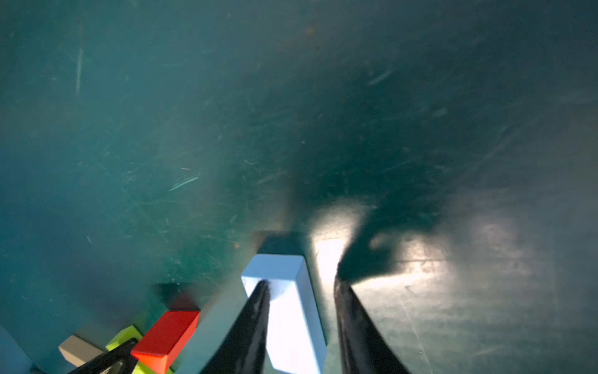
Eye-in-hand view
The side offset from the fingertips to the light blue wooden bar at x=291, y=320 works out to 7 millimetres left.
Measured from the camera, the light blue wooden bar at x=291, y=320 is 98 millimetres away.
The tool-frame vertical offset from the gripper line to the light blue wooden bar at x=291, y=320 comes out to 10 millimetres down.
